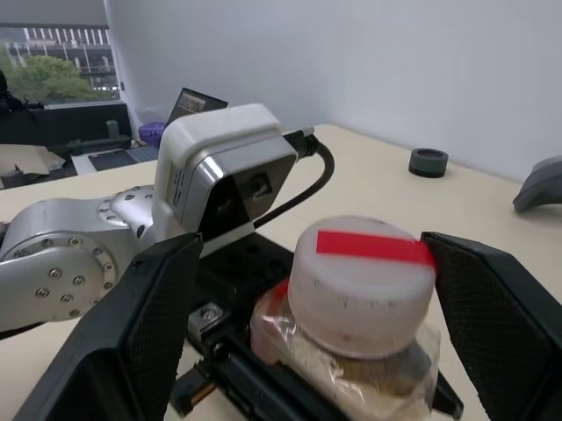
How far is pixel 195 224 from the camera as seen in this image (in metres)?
0.142

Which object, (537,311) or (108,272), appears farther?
(108,272)

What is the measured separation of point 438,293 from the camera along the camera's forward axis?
0.091 metres

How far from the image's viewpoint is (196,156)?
0.123 metres

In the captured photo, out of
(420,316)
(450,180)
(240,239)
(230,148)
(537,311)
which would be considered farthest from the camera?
(450,180)

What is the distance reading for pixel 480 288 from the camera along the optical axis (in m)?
0.074

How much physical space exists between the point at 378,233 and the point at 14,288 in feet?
0.541

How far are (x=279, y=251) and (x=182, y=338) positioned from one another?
0.307ft

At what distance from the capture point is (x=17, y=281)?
0.525 ft

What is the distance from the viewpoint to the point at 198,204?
5.18 inches

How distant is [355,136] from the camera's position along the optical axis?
2.611 ft

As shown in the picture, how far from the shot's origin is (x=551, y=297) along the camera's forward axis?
0.066 m

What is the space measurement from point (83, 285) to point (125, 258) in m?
0.023

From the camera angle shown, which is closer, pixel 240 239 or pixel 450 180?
pixel 240 239

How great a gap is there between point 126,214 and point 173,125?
82mm

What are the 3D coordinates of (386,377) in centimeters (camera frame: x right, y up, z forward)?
(3.3, -4.9, 10.1)

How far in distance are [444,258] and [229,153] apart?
0.255 ft

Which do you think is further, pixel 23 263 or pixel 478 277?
pixel 23 263

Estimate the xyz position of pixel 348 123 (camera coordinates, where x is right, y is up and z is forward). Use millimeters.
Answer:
(172, 211, 823)

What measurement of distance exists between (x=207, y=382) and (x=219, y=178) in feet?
0.283

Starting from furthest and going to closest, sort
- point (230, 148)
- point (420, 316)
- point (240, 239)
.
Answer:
point (240, 239) → point (230, 148) → point (420, 316)

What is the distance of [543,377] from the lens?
60mm

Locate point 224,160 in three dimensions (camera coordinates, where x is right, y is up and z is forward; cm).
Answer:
(-1.8, 1.8, 12.3)
